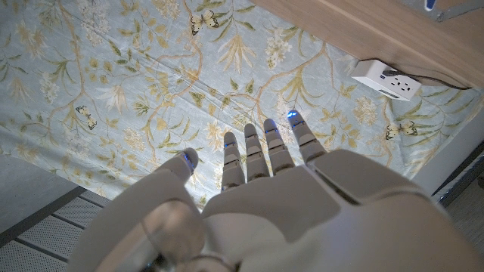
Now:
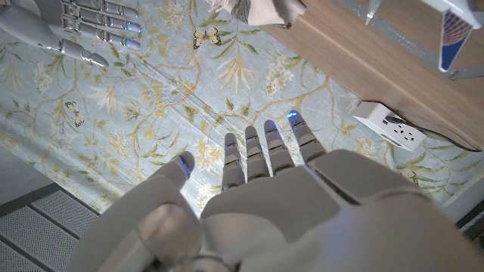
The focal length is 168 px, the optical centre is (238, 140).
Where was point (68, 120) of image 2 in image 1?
[81, 124]
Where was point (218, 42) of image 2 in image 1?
[215, 25]
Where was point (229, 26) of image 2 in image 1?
[224, 7]
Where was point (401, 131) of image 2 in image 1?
[398, 83]
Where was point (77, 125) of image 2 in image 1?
[91, 127]
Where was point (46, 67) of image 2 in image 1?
[51, 76]
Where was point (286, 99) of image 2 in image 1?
[287, 70]
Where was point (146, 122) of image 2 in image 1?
[156, 114]
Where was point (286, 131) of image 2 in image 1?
[289, 101]
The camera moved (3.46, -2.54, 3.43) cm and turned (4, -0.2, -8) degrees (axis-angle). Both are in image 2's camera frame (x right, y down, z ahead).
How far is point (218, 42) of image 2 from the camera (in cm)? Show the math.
Same point in image 1: (215, 25)
Lens distortion: small, but non-square pixels can throw off triangulation
Depth by eye ≈ 48.0 cm
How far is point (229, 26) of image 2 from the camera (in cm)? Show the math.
Same point in image 1: (224, 7)
Lens distortion: small, but non-square pixels can throw off triangulation
Depth by eye ≈ 46.8 cm
